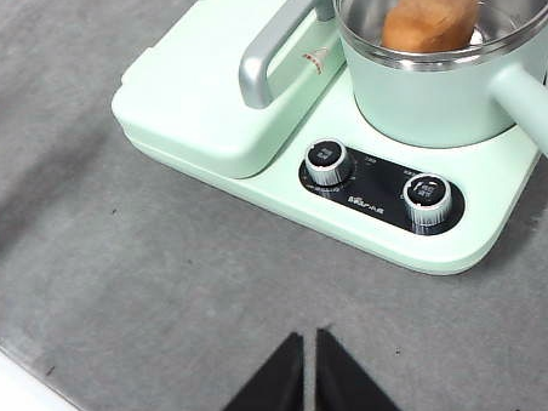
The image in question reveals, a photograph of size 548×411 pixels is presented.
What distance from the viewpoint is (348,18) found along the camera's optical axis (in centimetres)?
40.1

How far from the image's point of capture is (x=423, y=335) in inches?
15.46

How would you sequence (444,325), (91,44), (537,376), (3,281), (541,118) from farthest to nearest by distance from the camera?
(91,44) → (3,281) → (444,325) → (537,376) → (541,118)

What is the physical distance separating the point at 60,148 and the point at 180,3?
249mm

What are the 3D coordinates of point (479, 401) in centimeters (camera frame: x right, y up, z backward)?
(13.8, -13.2, -35.7)

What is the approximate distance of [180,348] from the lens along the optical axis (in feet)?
1.450

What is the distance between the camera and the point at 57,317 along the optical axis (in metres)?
0.491

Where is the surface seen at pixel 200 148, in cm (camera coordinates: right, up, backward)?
(-5.9, 4.6, -44.3)

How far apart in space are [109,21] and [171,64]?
0.289m

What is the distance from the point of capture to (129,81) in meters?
0.506

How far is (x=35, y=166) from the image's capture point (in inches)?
24.09

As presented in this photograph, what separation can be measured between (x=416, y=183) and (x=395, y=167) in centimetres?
3.6

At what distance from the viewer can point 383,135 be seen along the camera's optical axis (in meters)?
0.436

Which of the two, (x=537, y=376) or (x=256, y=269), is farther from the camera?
(x=256, y=269)

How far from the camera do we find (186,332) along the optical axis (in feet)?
1.470

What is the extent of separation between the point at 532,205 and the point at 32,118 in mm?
551

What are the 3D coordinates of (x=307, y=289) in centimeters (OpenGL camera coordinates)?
(2.7, -6.8, -44.0)

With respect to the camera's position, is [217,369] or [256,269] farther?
[256,269]

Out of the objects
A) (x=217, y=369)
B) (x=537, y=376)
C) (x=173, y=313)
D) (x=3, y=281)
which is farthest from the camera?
(x=3, y=281)

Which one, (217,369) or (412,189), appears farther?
(217,369)

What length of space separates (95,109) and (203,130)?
9.81 inches

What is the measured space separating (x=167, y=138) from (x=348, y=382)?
392 mm

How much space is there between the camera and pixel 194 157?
0.458 meters
